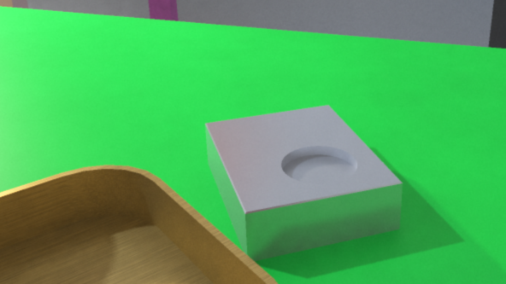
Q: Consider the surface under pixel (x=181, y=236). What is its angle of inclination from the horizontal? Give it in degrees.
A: Roughly 90°.
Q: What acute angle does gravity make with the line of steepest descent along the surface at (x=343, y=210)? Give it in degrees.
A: Roughly 0°.
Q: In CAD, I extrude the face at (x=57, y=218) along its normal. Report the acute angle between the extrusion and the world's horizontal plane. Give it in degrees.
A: Roughly 0°.
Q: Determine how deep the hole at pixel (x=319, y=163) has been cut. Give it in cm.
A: Roughly 0.5 centimeters.
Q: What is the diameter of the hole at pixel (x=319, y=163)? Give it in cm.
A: Roughly 3.2 centimeters.
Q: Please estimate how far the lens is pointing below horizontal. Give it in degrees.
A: Roughly 28°.
